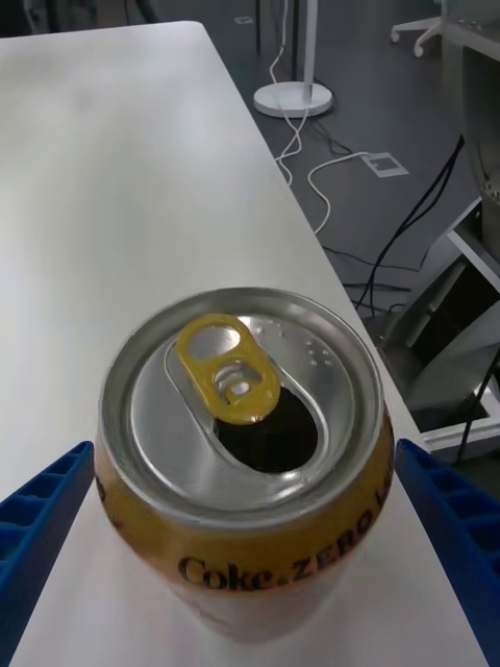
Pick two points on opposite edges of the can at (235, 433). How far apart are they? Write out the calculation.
Physical size ≈ 6.1 cm
Edges: (135, 333), (352, 550)
Apparent size = √((352 - 135)² + (550 - 333)²) = 307 px
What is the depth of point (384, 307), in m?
1.318
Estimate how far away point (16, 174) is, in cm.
41.1
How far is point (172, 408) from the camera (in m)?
0.082
